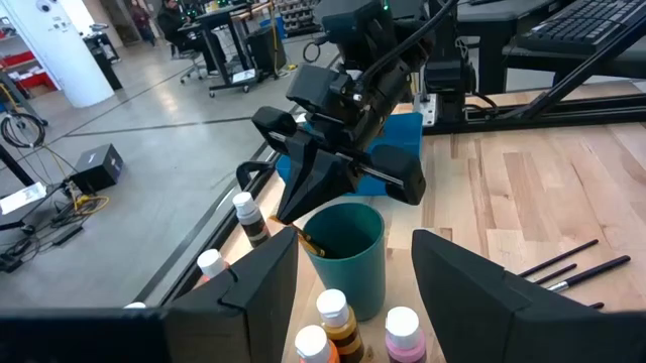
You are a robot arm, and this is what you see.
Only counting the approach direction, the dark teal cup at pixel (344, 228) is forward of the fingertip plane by 240mm.
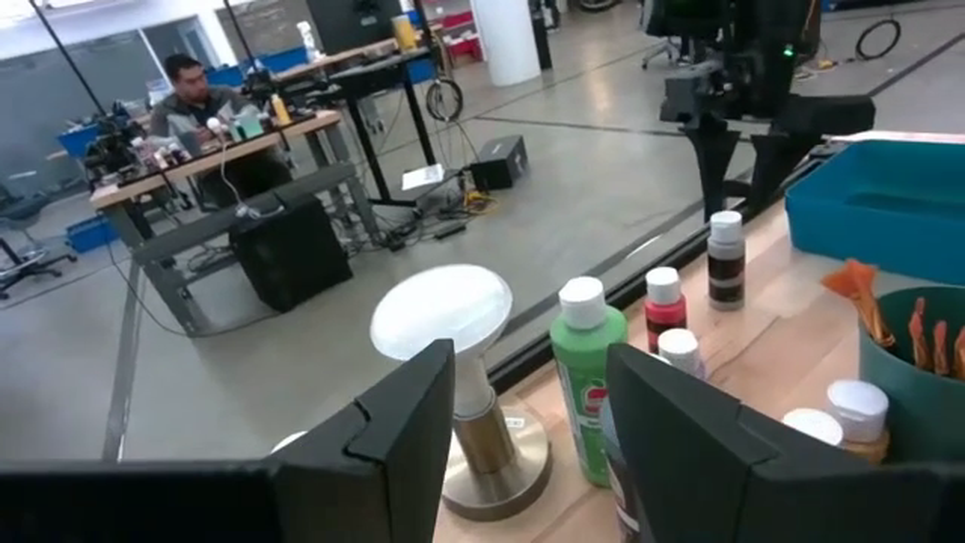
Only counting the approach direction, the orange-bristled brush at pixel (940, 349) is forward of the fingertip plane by 107mm.
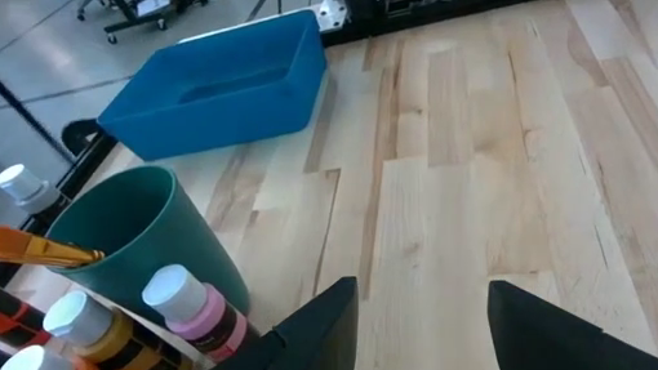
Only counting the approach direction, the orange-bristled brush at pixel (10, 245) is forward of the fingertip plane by 79mm.
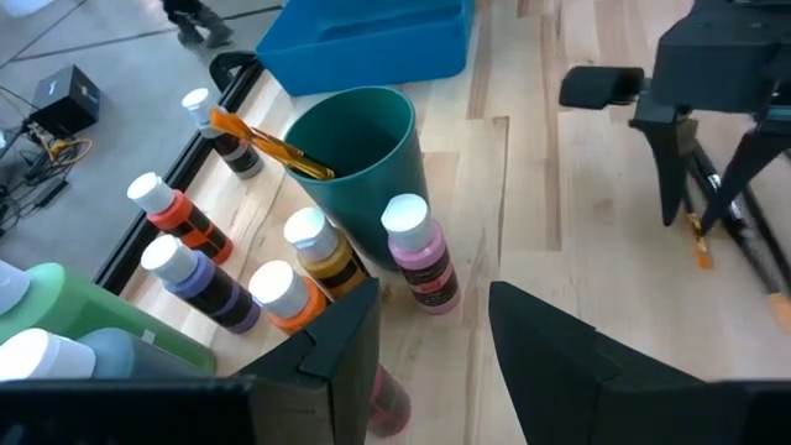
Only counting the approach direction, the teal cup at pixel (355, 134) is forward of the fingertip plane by 194mm.
